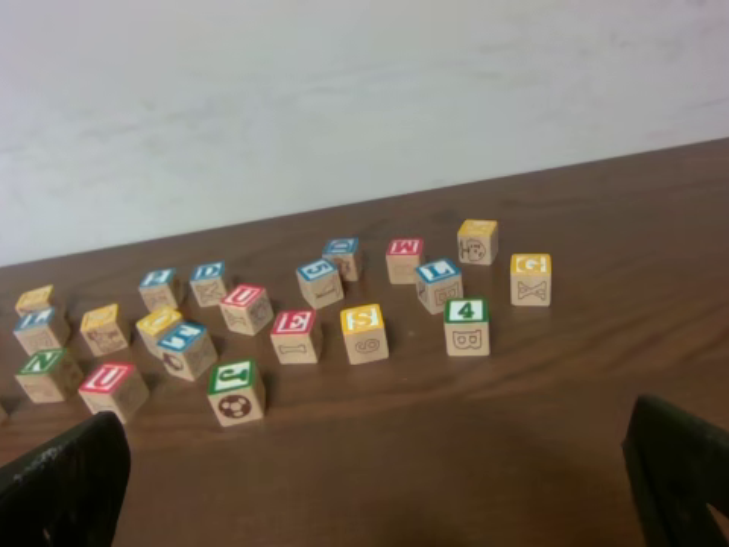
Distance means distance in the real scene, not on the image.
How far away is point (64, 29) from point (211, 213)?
0.796 feet

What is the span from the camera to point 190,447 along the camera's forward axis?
12.79 inches

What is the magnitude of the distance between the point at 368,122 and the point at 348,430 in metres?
0.376

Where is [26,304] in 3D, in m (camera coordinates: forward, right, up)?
(0.473, -0.326, -0.030)

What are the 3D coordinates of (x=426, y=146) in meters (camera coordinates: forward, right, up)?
(0.589, 0.074, 0.152)

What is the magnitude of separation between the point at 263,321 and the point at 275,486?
0.163 metres

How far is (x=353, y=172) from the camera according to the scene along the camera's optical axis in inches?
23.69

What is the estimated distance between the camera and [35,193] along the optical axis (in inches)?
23.46

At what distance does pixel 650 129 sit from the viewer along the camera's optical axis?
59.1cm

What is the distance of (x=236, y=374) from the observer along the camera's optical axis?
0.334 metres

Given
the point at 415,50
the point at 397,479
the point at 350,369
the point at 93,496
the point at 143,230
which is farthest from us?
the point at 143,230

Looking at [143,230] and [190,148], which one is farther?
[143,230]

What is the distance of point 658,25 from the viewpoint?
1.737ft

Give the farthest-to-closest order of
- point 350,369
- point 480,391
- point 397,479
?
point 350,369 → point 480,391 → point 397,479

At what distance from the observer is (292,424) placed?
0.327 metres

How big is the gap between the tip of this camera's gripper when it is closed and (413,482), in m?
0.200

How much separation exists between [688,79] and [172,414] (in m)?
0.641

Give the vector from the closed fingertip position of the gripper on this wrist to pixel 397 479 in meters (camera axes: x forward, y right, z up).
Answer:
(0.184, 0.019, -0.082)

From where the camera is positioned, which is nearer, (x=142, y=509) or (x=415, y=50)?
(x=142, y=509)

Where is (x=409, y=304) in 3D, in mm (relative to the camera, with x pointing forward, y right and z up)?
(420, 38, -26)

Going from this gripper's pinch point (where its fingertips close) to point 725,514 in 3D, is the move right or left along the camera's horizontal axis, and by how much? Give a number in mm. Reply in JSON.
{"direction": "right", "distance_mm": 52}

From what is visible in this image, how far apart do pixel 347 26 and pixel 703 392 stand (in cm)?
45.8

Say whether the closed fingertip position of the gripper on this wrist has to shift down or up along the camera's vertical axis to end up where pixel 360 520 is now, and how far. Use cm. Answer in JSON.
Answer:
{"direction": "down", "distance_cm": 9.7}

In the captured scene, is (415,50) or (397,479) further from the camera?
(415,50)

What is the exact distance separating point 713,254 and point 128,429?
0.478 metres

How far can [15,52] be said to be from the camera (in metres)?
0.515

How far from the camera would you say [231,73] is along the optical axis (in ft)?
1.758
